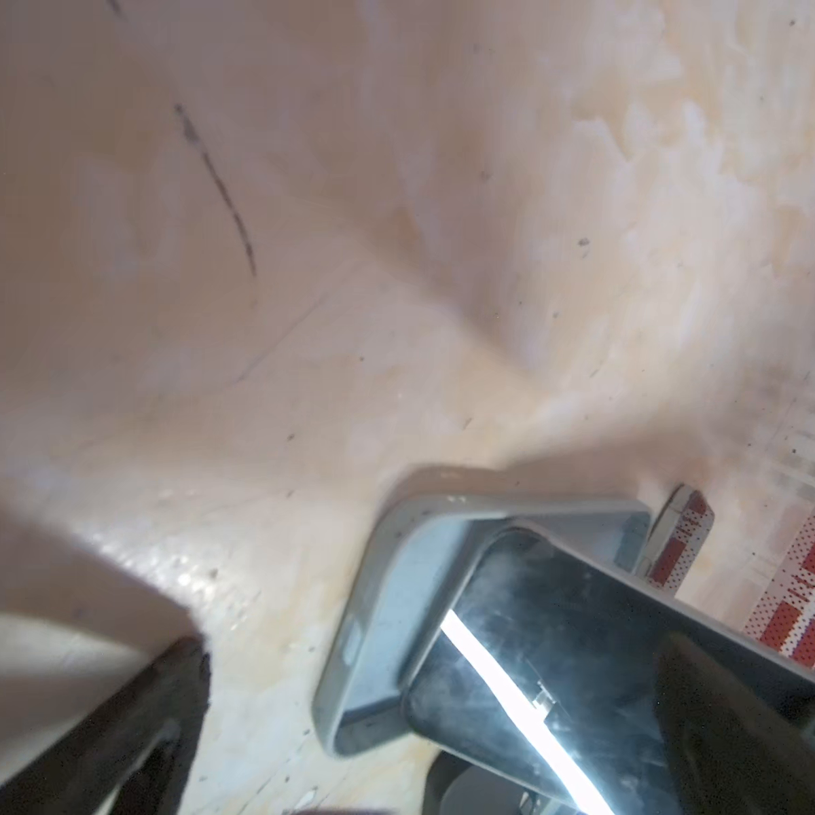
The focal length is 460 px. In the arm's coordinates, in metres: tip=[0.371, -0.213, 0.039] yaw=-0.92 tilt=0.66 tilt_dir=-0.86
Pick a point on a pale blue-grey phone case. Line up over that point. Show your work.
Pale blue-grey phone case: pixel (382, 614)
Where the gripper would land: (354, 582)
Offset right in the picture ≈ 0.005 m
Offset up in the picture ≈ -0.010 m
Picture right, in the arm's axes = (cos(yaw), sin(yaw)) = (cos(-0.92), sin(-0.92)) = (0.606, -0.796)
Picture up, in the arm's axes = (-sin(yaw), cos(yaw)) = (0.796, 0.606)
Move = offset right * picture right + offset up * picture up = 0.005 * (0.606, -0.796) + (-0.010) * (0.796, 0.606) = (-0.005, -0.010) m
New position = tip + move = (0.371, -0.213) + (-0.005, -0.010) = (0.366, -0.223) m
Distance to move = sqrt((-0.005)^2 + (-0.010)^2) = 0.011 m
Lined up before the move (within 0.02 m)? 0.011 < 0.02, so yes
